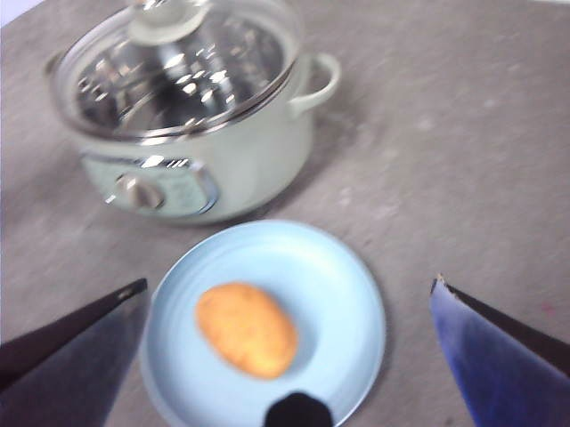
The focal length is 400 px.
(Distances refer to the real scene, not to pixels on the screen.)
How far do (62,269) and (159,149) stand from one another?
194 mm

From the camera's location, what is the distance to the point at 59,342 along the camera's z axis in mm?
87

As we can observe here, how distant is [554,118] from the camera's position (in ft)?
1.529

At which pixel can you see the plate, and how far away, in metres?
(337, 294), 0.363 metres

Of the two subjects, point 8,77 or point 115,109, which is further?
point 8,77

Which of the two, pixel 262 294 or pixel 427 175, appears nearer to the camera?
pixel 262 294

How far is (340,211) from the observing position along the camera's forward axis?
423 millimetres

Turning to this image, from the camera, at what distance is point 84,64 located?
1.254 ft

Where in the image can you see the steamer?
(191,124)

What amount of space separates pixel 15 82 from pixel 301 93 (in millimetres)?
520

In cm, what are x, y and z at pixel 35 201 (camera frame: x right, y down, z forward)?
(-30.1, -1.3, 47.3)

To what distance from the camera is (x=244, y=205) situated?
393 millimetres

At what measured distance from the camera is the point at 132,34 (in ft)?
1.182

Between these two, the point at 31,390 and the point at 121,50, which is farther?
the point at 121,50

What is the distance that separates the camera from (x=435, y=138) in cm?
46.9

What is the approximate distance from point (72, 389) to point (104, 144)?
0.276 m

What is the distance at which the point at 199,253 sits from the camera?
1.272ft

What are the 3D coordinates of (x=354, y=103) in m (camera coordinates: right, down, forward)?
(0.080, -0.140, 0.518)

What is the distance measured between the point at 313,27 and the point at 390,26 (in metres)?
0.118
